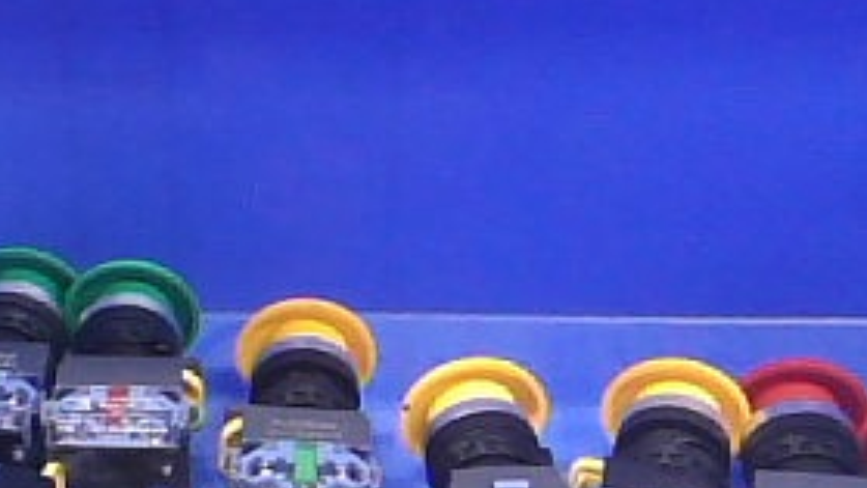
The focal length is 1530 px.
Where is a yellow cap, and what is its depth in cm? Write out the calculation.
Location: (464, 380)
Opposite edges: (402, 414), (546, 387)
Apparent size = √((546 − 402)² + (414 − 387)²) = 147 px
Actual size ≈ 3.7 cm
Distance from the camera = focal length × actual size / apparent size = 1530 × 3.7 / 147 = 38.5 cm
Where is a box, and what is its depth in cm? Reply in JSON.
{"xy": [573, 79], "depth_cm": 42.7}
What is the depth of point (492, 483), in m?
0.354
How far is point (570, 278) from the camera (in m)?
0.461
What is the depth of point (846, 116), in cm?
43.4
